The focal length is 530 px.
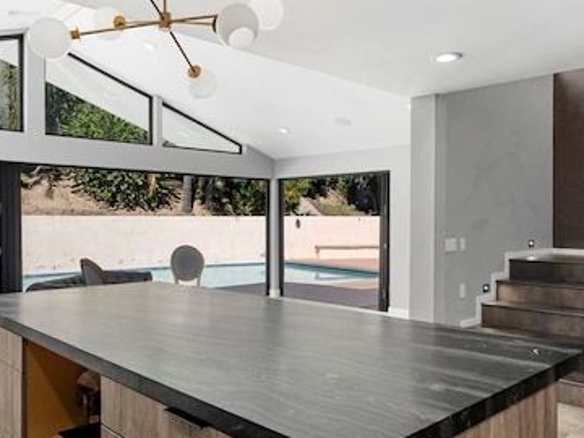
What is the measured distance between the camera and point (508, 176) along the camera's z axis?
5637 millimetres

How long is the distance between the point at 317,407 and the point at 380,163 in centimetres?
673

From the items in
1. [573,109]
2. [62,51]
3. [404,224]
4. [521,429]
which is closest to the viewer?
[521,429]

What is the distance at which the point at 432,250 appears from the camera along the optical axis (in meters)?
4.86

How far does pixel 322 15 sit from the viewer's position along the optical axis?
3080mm

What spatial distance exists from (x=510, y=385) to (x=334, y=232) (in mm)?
7989

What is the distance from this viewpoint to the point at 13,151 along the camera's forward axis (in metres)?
6.16

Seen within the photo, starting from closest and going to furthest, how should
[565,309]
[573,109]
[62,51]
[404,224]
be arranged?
[62,51]
[565,309]
[573,109]
[404,224]

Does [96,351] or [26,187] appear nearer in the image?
[96,351]

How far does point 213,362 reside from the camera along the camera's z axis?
53.4 inches

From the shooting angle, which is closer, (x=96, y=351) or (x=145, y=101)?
(x=96, y=351)

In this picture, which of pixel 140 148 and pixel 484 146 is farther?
pixel 140 148

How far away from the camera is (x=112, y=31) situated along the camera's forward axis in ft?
9.10

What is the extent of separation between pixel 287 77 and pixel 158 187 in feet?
10.4

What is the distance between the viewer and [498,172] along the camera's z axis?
5514 millimetres

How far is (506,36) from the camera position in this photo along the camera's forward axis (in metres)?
3.42

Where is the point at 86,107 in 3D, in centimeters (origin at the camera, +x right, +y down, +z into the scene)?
(-277, -149, 709)

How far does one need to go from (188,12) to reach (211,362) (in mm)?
2381

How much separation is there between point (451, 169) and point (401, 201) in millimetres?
2438

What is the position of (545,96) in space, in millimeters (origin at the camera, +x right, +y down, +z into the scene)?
(2828, -1360, 6144)

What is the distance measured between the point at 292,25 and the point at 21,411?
252cm

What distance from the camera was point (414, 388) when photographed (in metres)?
1.16

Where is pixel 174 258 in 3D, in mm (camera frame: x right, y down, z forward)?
(-1424, 484, 6328)
